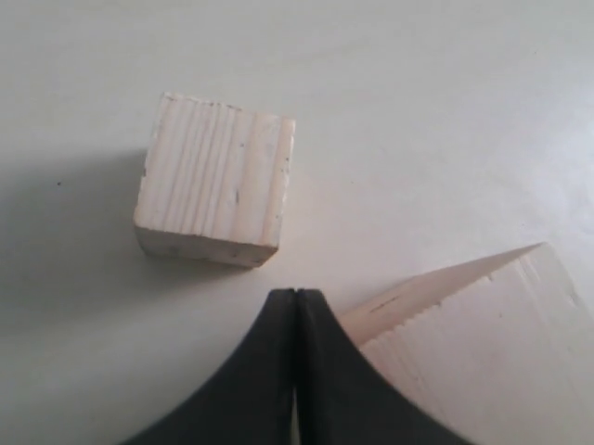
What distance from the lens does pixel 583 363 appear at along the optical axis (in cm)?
13.3

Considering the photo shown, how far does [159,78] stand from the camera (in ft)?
0.709

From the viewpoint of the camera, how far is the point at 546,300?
0.135 meters

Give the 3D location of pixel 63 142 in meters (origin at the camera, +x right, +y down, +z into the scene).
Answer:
(-0.099, -0.025, 0.197)

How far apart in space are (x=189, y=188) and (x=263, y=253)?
3.5 centimetres

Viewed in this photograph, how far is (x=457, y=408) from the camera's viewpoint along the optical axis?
0.121m

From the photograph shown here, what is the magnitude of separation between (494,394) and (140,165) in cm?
15.9

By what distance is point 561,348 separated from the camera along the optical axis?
0.133 meters

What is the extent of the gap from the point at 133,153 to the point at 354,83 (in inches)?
4.60

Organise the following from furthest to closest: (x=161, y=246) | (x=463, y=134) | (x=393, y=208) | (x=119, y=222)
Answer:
(x=463, y=134), (x=393, y=208), (x=119, y=222), (x=161, y=246)

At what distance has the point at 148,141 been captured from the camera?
0.206 metres

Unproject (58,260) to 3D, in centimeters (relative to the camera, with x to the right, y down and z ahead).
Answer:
(-9.4, 2.4, 18.3)

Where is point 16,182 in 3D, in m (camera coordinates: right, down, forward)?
(-0.114, -0.008, 0.188)

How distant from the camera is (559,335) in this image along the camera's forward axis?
0.134 m

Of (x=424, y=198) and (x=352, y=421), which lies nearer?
(x=352, y=421)

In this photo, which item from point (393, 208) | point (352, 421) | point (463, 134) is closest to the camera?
point (352, 421)

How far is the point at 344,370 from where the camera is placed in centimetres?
7.9

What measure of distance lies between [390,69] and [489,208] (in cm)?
9.0

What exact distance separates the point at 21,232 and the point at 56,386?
0.200 ft

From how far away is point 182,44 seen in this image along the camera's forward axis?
22.4cm

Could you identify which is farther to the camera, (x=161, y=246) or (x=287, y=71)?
(x=287, y=71)

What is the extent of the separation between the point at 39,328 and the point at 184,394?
0.198ft

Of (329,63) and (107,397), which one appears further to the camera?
(329,63)
